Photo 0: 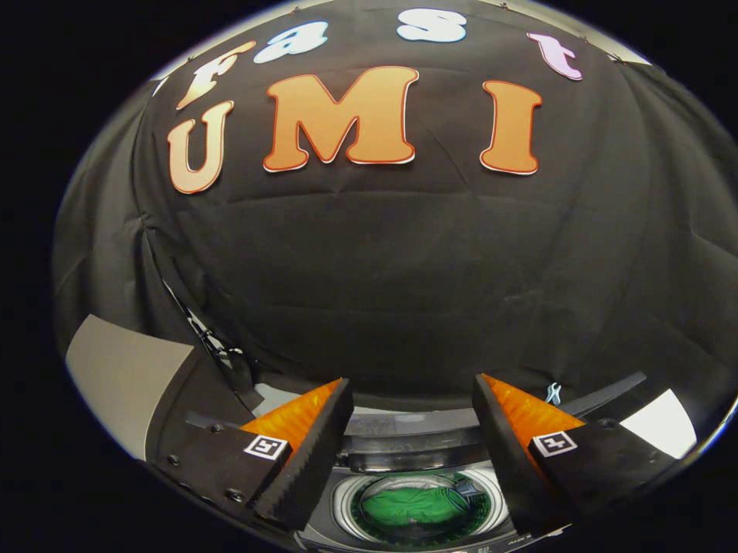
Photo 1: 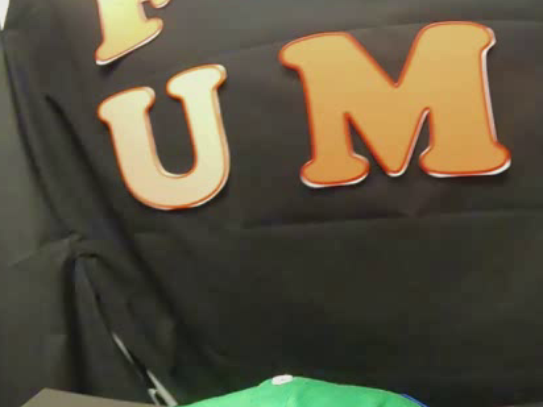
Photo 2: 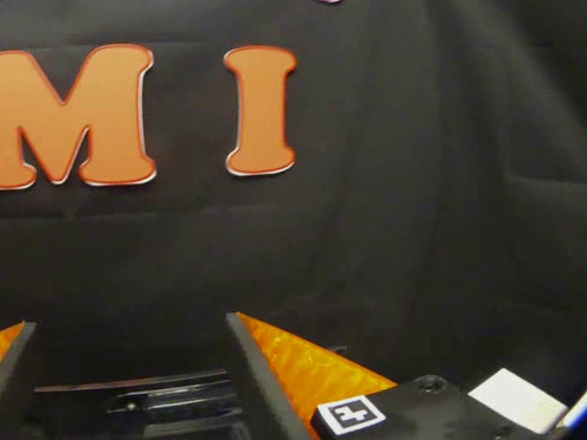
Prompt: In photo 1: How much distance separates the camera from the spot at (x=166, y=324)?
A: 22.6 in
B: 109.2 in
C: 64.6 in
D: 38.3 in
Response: D

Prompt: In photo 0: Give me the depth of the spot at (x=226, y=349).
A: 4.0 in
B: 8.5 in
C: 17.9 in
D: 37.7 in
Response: D

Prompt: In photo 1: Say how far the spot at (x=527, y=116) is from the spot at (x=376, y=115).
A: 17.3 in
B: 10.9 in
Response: B

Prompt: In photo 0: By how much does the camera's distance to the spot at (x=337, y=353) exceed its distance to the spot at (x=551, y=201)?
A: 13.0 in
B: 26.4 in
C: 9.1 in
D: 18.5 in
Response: A

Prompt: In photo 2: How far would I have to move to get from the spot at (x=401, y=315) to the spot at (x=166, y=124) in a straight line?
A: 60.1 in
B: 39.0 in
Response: B

